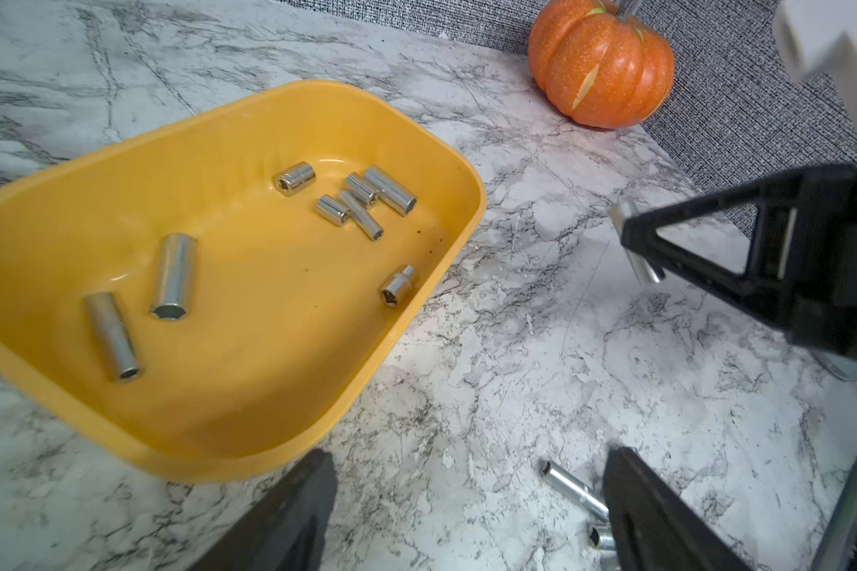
the small socket at x=398, y=287 lateral side	left
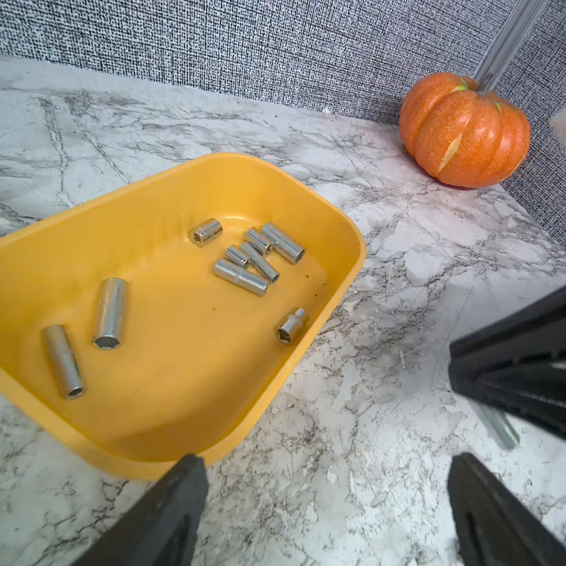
the small socket at x=288, y=331 lateral side	left
